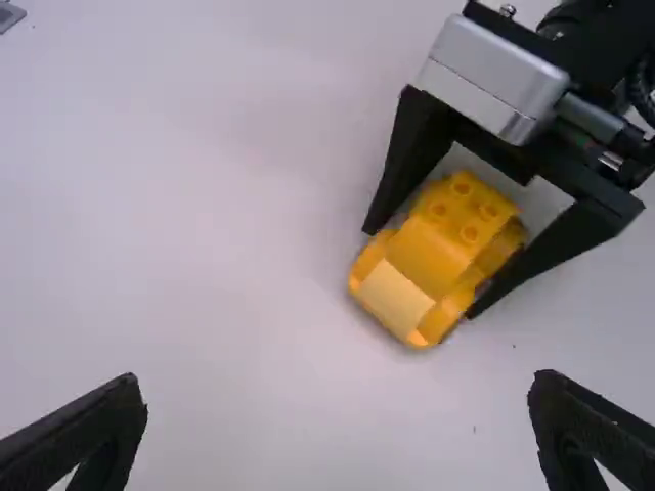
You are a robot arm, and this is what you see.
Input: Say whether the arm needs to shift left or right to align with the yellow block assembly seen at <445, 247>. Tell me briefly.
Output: The yellow block assembly seen at <445, 247>? right.
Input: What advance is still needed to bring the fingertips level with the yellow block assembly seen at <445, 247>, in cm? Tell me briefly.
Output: Around 9.7 cm forward.
